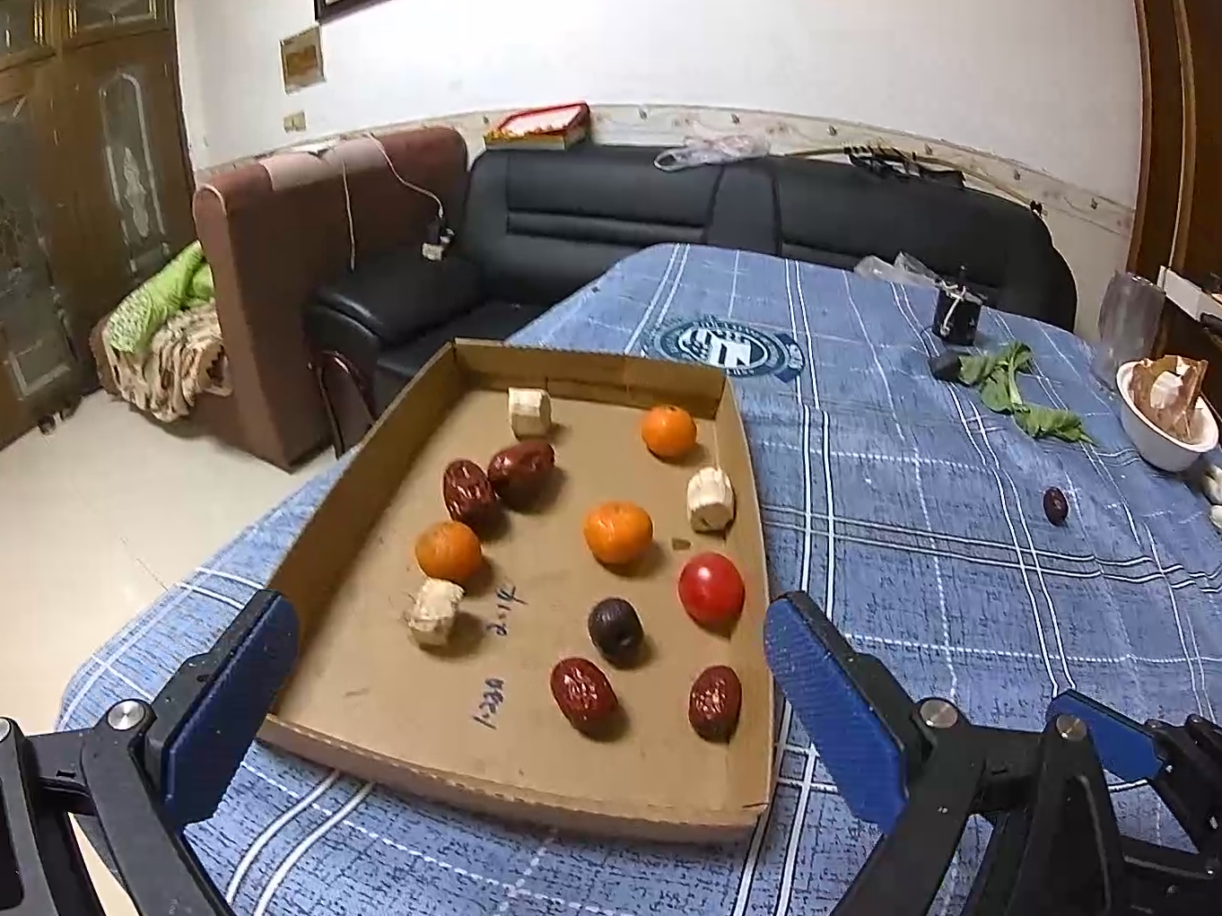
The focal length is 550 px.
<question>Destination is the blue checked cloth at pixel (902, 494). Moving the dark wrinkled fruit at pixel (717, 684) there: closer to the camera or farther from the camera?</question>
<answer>farther</answer>
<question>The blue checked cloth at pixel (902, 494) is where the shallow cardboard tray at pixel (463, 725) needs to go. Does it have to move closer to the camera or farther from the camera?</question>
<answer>farther</answer>
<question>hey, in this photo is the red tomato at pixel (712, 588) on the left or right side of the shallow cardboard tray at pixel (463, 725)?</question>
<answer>right</answer>
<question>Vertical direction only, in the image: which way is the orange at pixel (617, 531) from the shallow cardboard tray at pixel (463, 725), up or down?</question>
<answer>up</answer>
